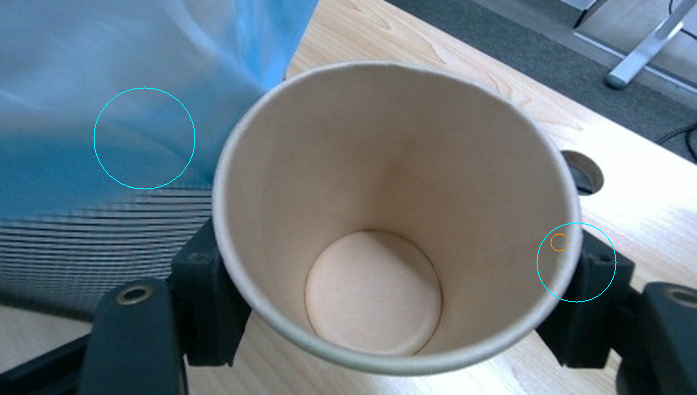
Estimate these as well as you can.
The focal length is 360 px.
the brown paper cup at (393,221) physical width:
0.074 m
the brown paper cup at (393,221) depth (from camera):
0.168 m
